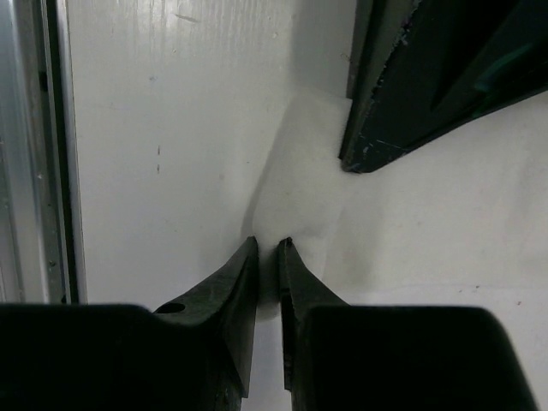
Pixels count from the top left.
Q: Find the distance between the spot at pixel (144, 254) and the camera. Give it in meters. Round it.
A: Roughly 0.16 meters from the viewpoint.
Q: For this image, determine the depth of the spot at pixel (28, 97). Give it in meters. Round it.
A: It's 0.13 meters away.
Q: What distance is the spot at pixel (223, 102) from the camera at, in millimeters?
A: Approximately 139 millimeters.
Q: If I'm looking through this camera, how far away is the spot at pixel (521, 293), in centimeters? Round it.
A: Maybe 19 centimeters.
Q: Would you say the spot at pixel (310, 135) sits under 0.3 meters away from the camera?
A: yes
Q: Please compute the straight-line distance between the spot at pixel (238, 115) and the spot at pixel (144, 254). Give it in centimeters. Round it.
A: Approximately 8 centimeters.
